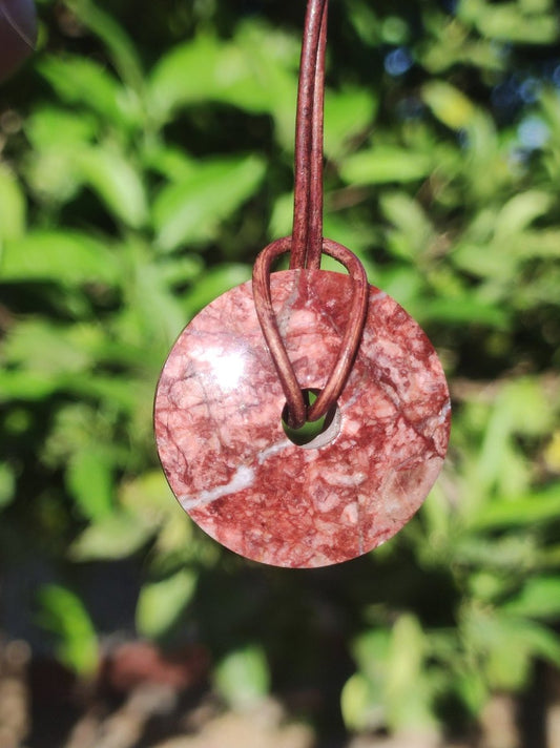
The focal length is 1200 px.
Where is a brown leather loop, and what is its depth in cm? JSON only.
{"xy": [276, 339], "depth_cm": 15.9}
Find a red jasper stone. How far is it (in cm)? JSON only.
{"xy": [253, 438], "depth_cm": 16.6}
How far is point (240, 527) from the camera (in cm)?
16.7
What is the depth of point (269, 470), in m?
0.17
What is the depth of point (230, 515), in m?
0.17
